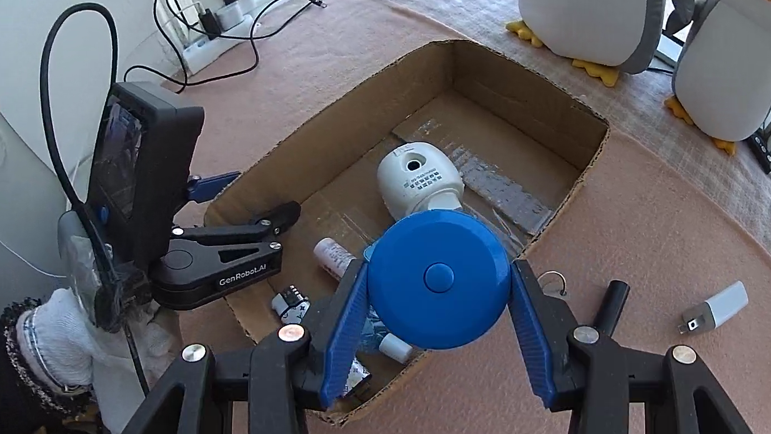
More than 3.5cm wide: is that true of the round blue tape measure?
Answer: Yes.
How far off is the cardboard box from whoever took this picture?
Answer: Roughly 29.0cm.
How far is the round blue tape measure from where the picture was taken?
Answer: Roughly 11.0cm.
